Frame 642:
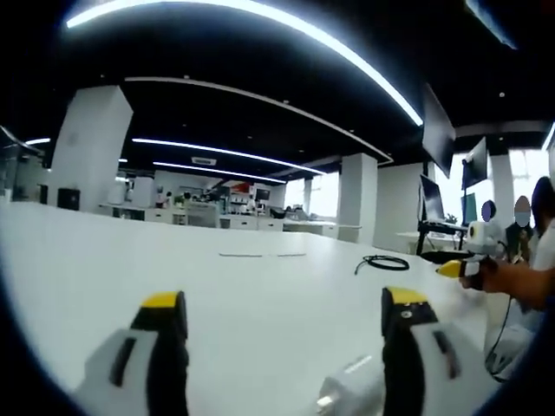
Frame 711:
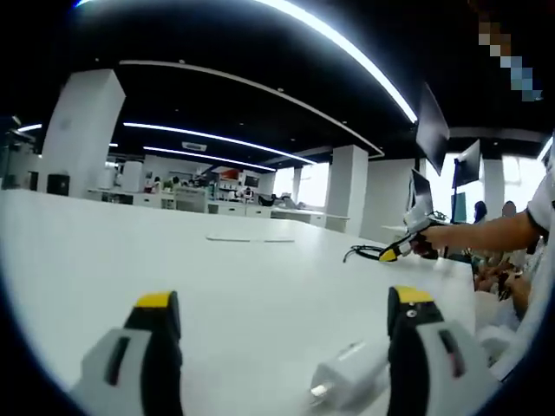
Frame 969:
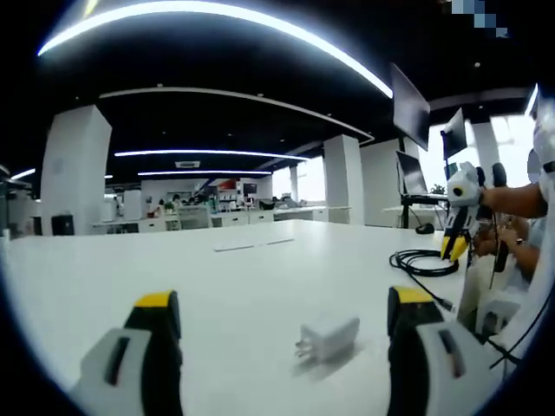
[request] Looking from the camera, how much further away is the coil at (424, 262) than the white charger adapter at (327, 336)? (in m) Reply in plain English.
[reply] 0.18 m more distance.
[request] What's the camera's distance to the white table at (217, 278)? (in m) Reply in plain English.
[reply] It's about 0.33 m away.
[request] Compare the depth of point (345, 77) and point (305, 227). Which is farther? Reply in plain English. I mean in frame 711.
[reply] I think point (345, 77).
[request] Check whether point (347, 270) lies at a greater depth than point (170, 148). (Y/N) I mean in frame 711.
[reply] N
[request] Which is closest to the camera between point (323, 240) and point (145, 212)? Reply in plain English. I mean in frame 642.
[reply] Point (323, 240) is closer to the camera.
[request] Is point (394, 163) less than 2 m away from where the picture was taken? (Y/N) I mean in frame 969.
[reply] N
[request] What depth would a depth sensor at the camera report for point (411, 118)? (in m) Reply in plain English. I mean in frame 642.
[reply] It's 2.16 m away.
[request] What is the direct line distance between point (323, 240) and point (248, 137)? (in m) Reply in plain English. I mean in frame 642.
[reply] That's roughly 3.86 m.
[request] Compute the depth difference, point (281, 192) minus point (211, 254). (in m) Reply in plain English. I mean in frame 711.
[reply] Close to 5.67 m.
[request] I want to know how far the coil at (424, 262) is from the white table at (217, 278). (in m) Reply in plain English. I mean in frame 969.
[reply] It comes to 0.45 m.
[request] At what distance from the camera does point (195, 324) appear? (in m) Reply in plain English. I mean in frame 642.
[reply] Point (195, 324) sits about 0.16 m away.
